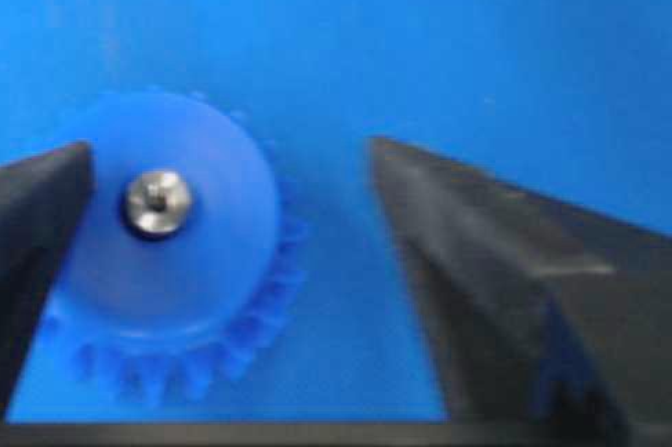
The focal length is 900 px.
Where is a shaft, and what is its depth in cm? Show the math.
Position in the image: (157, 203)
Edges: (124, 204), (191, 204)
Apparent size = 191 - 124 = 67 px
True size ≈ 1.2 cm
Depth = focal length × true size / apparent size = 900 × 1.2 / 67 = 16.1 cm
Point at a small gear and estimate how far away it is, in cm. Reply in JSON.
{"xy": [188, 266], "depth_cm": 15.8}
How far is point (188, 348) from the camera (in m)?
0.163
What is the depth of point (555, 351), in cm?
8.9
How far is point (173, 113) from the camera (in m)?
0.168
